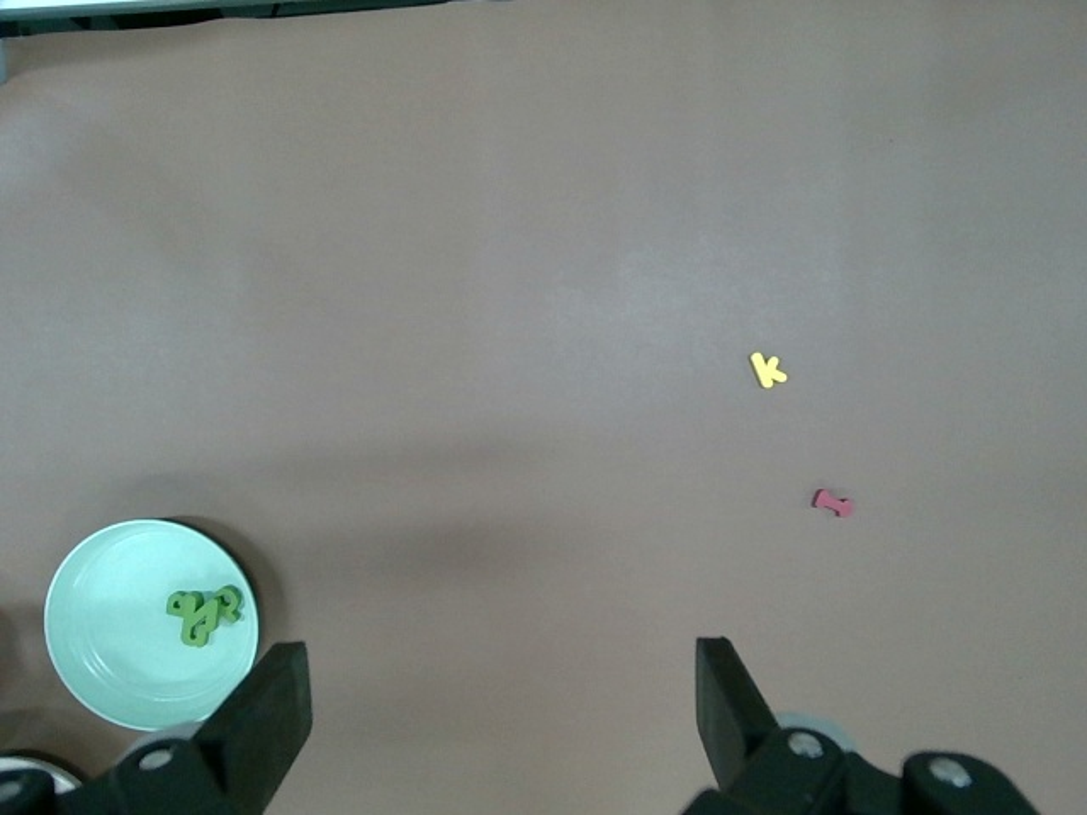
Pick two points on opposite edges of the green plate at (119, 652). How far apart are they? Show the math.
Physical size ~ 19.2 cm
Opposite edges: (77, 696), (223, 550)
Size in pixels = sqrt((223 - 77)**2 + (696 - 550)**2) = 206 px
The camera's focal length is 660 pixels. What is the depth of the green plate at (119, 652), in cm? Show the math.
Depth = focal length * physical size / size in pixels = 660 * 19.2 / 206 = 61.5 cm
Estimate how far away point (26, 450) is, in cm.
61.9
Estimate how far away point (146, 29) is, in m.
0.590
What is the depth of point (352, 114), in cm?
59.0
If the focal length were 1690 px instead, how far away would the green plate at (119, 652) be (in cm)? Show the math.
Depth = focal length * physical size / size in pixels = 1690 * 19.2 / 206 = 157.5 cm
